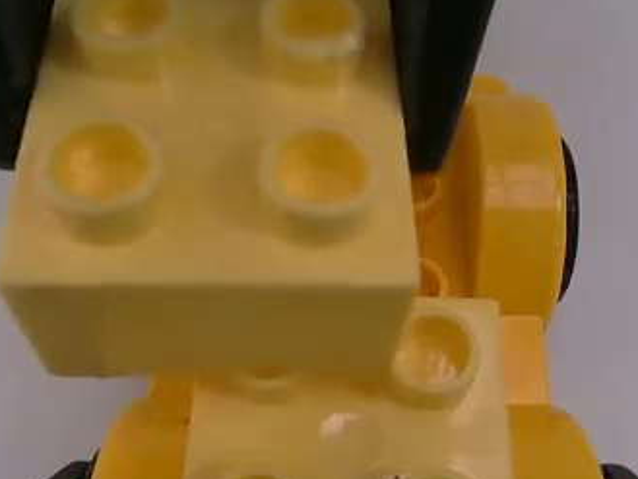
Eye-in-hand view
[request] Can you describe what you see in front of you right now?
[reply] I see a pale yellow studded toy brick held between two dark gripper fingers, close to the camera. Below it is a deeper yellow toy piece with rounded parts and another pale yellow studded brick on it. The surface behind them is a plain light grey.
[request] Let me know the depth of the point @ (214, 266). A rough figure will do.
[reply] 6 centimeters
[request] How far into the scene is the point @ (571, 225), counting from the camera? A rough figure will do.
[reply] 10 centimeters
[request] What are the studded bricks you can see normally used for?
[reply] Building toy structures
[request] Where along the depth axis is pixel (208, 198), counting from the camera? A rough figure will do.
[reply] 6 centimeters
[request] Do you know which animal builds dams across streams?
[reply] The beaver
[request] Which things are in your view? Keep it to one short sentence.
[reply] Two pale yellow studded bricks, a deeper yellow toy with rounded parts, and dark gripper fingers.
